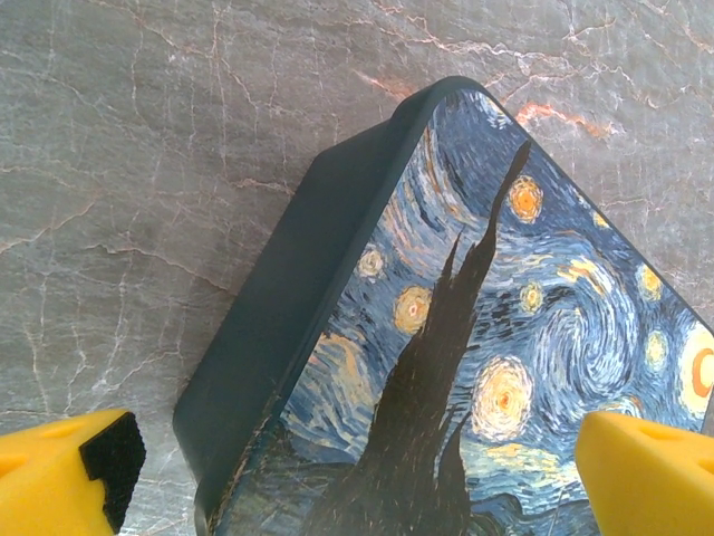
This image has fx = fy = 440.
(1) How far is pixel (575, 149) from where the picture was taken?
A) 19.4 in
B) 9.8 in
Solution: B)
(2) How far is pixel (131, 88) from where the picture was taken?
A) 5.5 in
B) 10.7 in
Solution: A)
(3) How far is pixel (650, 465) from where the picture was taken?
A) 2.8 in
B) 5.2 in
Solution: A)
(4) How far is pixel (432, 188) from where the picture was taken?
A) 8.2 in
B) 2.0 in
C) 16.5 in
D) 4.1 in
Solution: D)
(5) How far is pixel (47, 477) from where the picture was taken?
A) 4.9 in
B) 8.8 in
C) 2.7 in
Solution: C)
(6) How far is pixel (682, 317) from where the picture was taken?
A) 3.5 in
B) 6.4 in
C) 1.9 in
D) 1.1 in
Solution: B)
